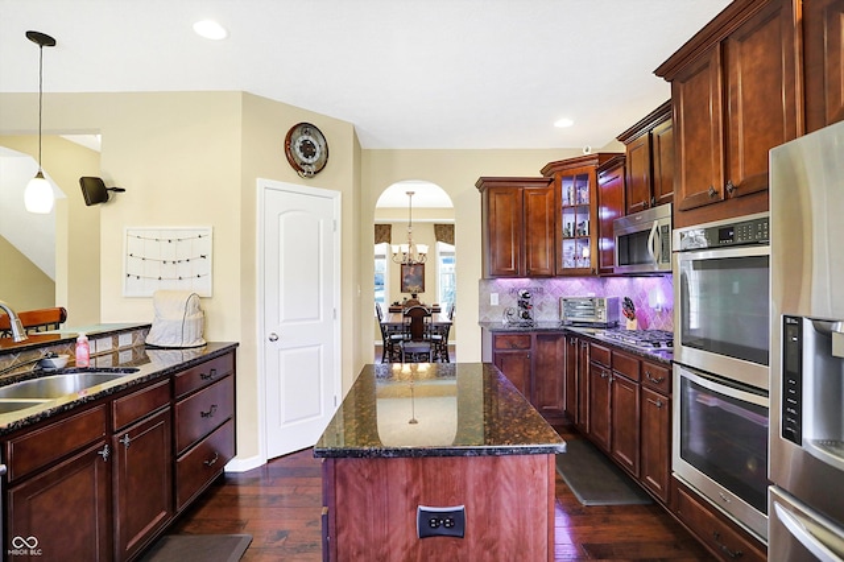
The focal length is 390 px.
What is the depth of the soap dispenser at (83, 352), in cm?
208.6
